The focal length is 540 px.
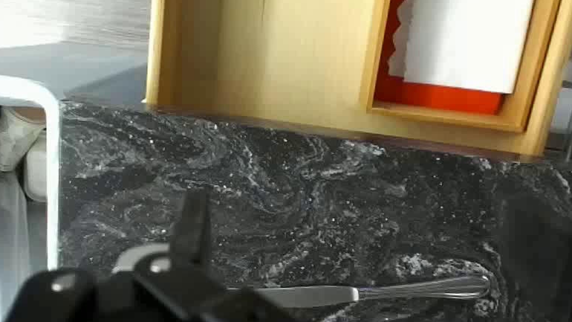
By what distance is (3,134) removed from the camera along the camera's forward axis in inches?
41.85

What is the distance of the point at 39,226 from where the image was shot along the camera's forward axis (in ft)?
3.390

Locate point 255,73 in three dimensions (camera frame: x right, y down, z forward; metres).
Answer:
(-0.033, -0.093, 0.579)

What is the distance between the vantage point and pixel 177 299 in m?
0.102

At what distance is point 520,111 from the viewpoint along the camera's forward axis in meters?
0.536

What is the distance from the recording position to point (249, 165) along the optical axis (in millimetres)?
458

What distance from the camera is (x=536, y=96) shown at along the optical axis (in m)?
0.527

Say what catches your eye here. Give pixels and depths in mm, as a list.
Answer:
- lined bin (1, 82): 642 mm
- knife (423, 288): 480 mm

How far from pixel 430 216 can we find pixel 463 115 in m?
0.141

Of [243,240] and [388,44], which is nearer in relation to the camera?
[243,240]

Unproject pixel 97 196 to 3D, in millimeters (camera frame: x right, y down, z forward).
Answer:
(-166, 31, 472)

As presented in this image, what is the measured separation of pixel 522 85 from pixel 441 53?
0.082 metres

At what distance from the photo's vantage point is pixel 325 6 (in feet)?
1.838

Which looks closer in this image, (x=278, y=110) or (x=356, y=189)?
(x=356, y=189)

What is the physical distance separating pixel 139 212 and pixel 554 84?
0.391m

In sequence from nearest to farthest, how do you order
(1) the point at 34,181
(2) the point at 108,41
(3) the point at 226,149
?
(3) the point at 226,149, (1) the point at 34,181, (2) the point at 108,41

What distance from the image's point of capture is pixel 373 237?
47.2 centimetres

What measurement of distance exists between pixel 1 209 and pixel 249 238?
76.4 centimetres
